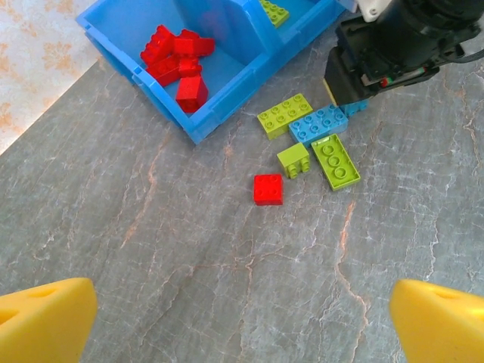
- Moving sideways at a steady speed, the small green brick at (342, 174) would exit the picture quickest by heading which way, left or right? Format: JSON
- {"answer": "right"}
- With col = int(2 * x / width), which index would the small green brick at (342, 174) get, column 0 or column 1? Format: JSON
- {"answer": "column 1"}
